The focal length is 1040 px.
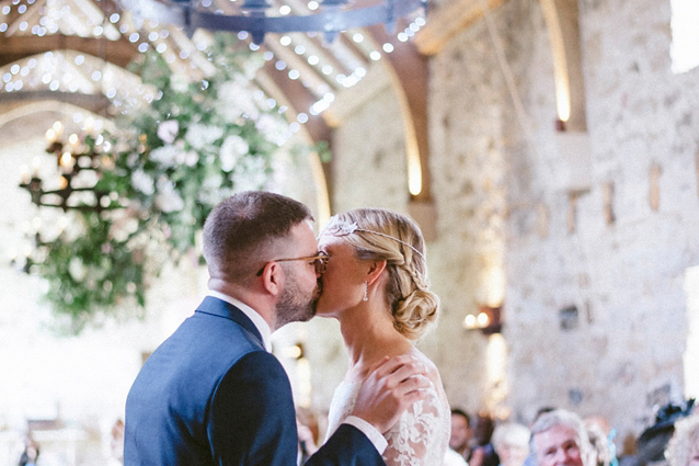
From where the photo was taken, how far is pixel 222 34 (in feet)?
20.4

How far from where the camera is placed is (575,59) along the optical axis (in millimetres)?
7104

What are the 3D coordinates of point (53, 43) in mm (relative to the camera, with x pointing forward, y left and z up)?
(13594, 3855, 2464)

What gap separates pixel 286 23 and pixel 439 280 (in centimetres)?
510

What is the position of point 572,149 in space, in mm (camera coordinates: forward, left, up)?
(7009, -1481, 552)

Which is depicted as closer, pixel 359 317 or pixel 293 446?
pixel 293 446

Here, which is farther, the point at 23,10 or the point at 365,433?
the point at 23,10

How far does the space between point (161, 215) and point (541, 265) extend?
3245mm

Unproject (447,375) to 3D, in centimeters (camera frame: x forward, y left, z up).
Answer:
(933, -88, -128)

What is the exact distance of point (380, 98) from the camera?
11140mm

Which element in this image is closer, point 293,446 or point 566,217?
point 293,446

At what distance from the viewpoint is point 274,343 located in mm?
13239

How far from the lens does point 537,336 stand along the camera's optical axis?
777 cm

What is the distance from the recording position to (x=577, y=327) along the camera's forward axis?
7205 mm

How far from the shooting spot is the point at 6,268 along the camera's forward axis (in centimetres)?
1833

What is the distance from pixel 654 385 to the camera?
6263 millimetres

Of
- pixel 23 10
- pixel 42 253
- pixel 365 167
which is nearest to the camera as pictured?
pixel 42 253

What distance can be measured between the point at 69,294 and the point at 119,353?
1166 centimetres

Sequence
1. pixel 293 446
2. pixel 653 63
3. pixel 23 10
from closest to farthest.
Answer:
pixel 293 446 → pixel 653 63 → pixel 23 10

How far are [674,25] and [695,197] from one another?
1.07 metres

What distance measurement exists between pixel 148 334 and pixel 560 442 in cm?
1573

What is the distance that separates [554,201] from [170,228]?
10.3 ft

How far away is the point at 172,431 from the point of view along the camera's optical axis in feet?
5.54
